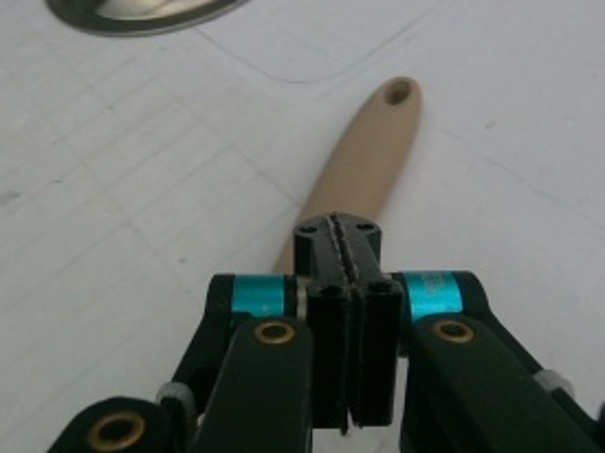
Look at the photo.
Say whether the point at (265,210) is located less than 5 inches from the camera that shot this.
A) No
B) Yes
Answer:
A
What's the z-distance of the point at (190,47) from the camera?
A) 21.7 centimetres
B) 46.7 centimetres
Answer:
A
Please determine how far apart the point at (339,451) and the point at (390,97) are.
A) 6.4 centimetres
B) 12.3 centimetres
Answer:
B
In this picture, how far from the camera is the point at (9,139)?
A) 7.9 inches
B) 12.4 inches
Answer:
A
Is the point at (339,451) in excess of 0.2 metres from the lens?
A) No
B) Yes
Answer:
A
